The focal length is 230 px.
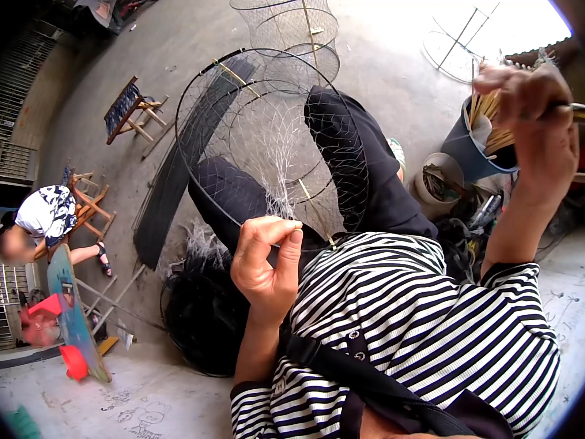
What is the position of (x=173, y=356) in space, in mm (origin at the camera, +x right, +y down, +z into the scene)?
(-566, 664, 831)

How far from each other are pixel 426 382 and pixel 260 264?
0.634ft

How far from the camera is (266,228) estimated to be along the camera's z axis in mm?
210

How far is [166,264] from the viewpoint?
3.034 ft

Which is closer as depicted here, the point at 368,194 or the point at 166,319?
the point at 368,194

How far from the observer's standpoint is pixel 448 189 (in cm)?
63.2

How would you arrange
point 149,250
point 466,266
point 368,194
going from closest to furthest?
point 368,194 < point 466,266 < point 149,250

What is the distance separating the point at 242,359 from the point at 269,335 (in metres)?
0.084

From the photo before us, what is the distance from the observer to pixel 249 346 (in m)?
0.275

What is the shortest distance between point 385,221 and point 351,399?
1.017 ft

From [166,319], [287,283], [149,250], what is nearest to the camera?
[287,283]

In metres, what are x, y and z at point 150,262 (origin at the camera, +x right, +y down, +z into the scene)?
(-0.713, 0.220, 0.963)

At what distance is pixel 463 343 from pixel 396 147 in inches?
27.77

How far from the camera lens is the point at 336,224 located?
53.5cm

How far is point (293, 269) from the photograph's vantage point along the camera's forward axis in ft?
0.721

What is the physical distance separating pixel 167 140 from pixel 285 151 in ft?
3.385

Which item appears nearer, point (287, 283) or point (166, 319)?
point (287, 283)

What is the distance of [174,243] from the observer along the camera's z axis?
3.075 feet

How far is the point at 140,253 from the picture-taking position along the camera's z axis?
983 mm

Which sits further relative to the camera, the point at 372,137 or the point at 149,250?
the point at 149,250

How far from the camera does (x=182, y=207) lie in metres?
0.942

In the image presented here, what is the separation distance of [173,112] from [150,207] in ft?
1.738

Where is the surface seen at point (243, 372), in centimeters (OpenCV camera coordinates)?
(-7.4, 24.0, 29.0)
